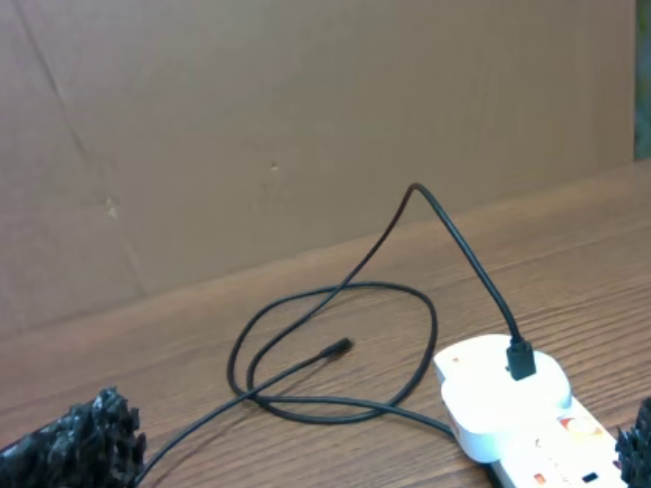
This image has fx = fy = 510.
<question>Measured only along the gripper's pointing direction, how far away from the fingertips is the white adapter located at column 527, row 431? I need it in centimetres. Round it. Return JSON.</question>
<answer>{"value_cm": 13}</answer>
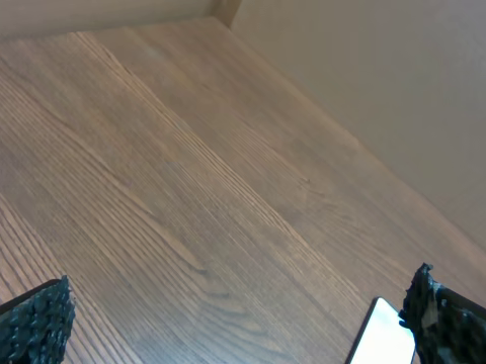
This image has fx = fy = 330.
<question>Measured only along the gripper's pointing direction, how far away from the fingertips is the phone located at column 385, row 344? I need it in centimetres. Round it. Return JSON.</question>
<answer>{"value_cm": 23}</answer>
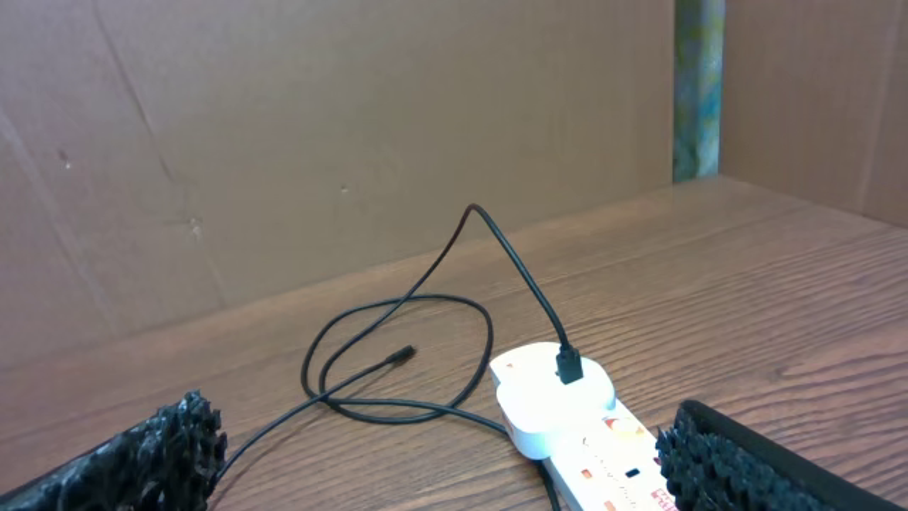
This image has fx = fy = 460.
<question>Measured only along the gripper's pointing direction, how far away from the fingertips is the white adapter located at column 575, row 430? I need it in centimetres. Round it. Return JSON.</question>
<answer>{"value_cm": 13}</answer>
